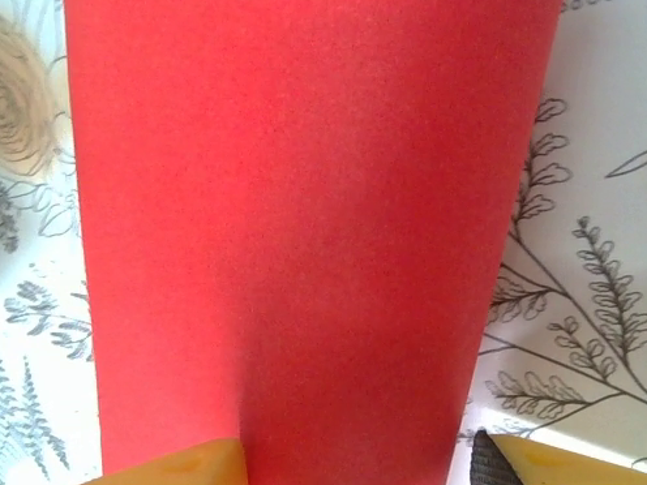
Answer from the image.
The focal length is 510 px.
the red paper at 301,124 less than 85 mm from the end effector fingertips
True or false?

True

